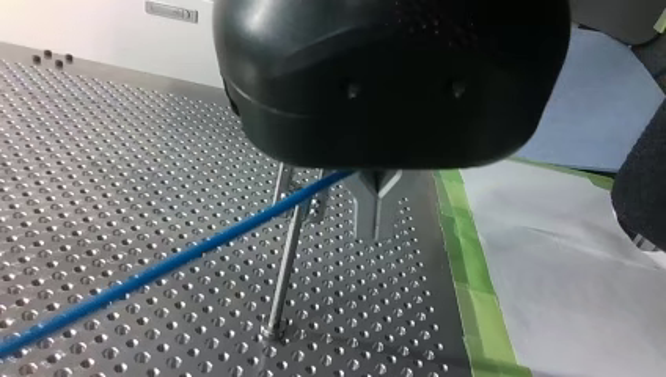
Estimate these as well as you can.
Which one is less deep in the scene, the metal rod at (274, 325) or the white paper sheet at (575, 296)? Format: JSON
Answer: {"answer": "metal rod"}
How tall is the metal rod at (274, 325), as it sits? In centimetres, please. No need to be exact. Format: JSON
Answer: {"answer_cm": 11}
